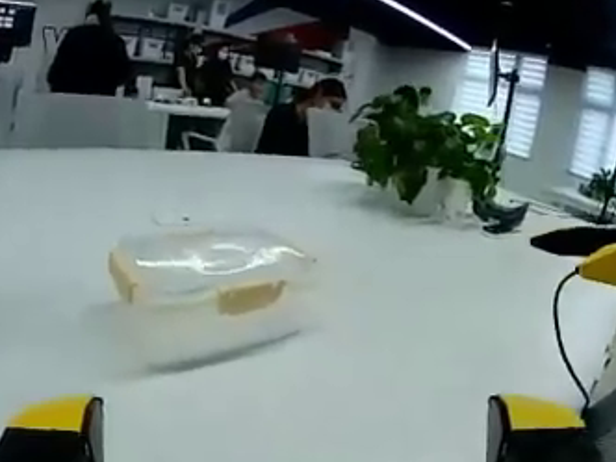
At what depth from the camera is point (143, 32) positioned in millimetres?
4712

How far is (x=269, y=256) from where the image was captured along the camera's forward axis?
349 mm

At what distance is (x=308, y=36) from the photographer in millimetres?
5650

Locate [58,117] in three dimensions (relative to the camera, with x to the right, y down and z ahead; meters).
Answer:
(-0.729, -0.322, 0.944)

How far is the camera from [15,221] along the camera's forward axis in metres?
0.457

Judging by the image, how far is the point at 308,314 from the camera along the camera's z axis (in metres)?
0.414

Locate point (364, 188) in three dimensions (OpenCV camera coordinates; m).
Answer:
(0.167, -0.126, 1.152)

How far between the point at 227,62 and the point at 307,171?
4.024 m

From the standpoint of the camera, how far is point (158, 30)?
4837mm

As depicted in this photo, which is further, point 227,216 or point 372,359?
point 227,216

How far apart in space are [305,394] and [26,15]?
134.01 inches

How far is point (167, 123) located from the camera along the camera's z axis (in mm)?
2980

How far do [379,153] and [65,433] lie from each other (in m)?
0.896

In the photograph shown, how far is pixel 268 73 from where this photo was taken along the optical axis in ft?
15.312

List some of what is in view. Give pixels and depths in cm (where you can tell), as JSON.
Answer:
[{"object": "potted plant", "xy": [423, 147], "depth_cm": 84.8}, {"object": "clear plastic food container", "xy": [205, 297]}]

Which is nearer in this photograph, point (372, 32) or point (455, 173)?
point (455, 173)

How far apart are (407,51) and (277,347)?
6638 millimetres

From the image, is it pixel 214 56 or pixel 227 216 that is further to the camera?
pixel 214 56
